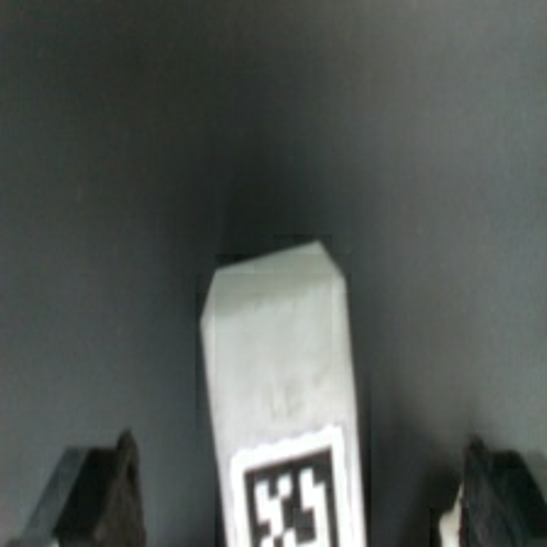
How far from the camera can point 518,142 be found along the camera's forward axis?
11.0 centimetres

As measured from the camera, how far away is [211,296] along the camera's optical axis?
0.09 m

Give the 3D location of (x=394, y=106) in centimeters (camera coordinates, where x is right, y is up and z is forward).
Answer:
(3.2, 2.5, 10.7)

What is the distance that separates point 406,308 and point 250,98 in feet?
0.18

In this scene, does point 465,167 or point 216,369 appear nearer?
point 216,369

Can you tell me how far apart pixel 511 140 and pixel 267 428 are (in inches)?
3.30

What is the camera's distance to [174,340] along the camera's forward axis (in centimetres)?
10.9

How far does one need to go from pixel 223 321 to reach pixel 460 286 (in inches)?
2.87

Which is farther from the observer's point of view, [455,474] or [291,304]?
[455,474]

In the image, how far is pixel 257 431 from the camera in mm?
83

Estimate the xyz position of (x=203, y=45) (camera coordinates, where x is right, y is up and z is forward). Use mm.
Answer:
(-19, 33, 102)

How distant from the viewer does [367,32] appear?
104 millimetres

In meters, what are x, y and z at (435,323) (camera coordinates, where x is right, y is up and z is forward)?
(0.047, -0.009, 0.114)

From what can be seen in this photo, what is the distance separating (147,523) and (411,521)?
0.08m

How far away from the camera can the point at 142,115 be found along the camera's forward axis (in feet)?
0.34

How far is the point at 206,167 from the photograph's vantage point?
0.10 meters

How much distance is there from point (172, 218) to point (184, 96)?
1.9 cm

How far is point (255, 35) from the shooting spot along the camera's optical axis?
10.2 centimetres

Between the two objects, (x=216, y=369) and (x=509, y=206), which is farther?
(x=509, y=206)

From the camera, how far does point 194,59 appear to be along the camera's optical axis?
10.2 cm
